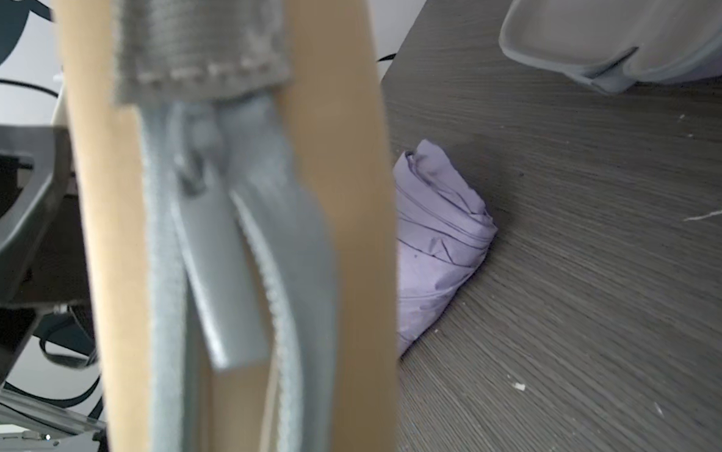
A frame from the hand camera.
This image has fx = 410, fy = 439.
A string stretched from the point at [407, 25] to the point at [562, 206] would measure 444 millimetres.
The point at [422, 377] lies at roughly 298 millimetres from the camera.
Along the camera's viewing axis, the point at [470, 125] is 379 millimetres out.
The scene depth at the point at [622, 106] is 274 millimetres.
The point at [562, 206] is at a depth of 275 millimetres.
